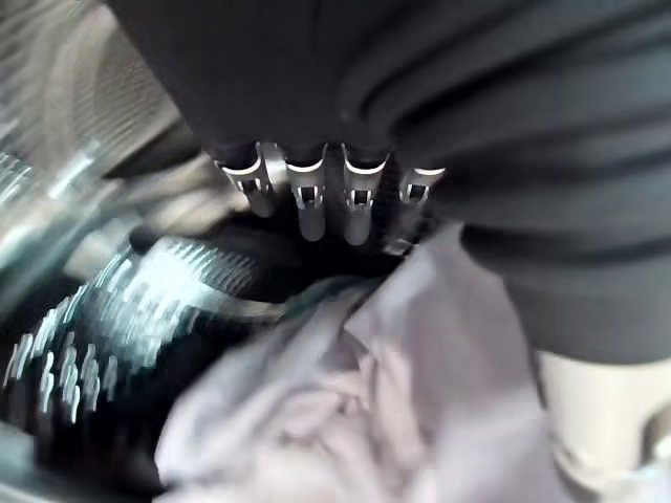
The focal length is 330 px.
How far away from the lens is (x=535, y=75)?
3.9 cm

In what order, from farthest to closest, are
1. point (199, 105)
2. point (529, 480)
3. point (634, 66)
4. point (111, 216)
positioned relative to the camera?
point (111, 216) > point (529, 480) > point (199, 105) > point (634, 66)

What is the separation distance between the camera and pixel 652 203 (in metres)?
0.038

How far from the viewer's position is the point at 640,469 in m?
0.084

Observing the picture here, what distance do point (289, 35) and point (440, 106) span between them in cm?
2.6

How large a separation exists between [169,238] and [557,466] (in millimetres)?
179

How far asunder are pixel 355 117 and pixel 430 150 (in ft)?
0.055

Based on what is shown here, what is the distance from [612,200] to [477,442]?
0.100 metres

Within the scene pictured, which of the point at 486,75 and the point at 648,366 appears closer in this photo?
the point at 486,75

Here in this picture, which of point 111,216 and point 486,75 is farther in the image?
point 111,216

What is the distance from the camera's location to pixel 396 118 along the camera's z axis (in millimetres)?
60

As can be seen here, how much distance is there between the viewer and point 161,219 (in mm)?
158

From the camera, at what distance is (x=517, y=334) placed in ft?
0.361

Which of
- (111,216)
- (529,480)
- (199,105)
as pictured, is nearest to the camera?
(199,105)

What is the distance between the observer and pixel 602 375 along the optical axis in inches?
2.65

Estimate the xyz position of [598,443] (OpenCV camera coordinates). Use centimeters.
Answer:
(6.4, 4.4, 8.2)

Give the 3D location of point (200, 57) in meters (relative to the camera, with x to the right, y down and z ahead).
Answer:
(-0.020, -0.031, 0.047)

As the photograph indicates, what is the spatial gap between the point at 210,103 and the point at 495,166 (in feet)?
0.173

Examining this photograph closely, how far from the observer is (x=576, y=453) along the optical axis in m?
0.082

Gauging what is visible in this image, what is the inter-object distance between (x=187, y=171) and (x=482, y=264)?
0.450 feet

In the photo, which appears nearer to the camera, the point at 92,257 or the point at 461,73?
the point at 461,73

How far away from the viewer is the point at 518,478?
0.336ft

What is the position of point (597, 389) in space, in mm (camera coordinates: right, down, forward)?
(56, 26, 71)
